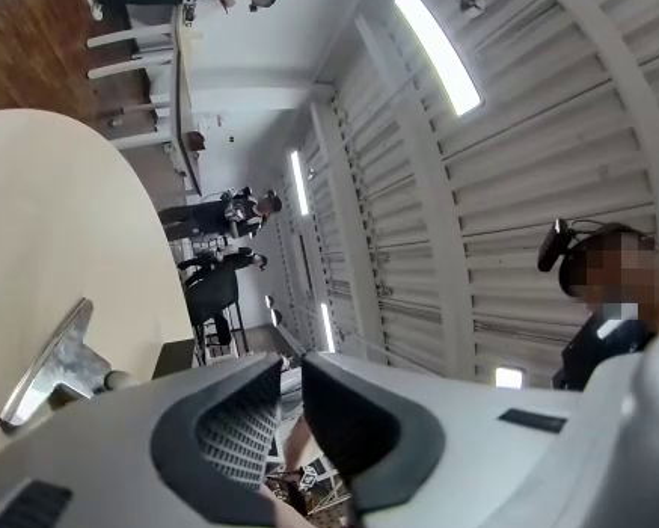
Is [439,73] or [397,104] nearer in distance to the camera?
[439,73]

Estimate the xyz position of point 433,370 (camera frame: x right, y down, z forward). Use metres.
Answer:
(1.323, 1.331, 2.714)

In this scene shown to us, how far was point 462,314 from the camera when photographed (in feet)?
6.662

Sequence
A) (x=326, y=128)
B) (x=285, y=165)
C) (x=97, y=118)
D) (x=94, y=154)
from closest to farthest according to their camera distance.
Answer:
(x=94, y=154) → (x=97, y=118) → (x=326, y=128) → (x=285, y=165)

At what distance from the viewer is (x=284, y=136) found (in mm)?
3809

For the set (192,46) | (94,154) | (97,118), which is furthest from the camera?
(192,46)

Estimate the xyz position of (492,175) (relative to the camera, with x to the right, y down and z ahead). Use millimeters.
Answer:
(1362, -678, 1639)

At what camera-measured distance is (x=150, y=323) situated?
38.8cm

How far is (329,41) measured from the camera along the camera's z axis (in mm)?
2169

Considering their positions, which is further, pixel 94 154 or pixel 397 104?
pixel 397 104

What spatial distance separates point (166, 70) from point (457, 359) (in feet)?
15.394

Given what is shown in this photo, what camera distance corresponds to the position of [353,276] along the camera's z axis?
3.341 metres

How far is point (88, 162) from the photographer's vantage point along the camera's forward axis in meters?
0.195

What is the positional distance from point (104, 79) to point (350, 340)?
4767 mm

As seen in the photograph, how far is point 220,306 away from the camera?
1.523 metres

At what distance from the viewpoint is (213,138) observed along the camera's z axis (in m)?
3.359

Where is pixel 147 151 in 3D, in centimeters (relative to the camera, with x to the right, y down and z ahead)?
(-240.0, -149.3, 219.6)

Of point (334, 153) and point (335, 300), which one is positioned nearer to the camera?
point (334, 153)

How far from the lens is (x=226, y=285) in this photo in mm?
1491

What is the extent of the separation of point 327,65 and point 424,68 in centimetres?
158.5

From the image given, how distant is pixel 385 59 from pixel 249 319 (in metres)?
4.099

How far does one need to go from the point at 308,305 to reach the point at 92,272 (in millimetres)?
3918

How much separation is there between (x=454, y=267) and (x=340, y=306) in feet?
7.952
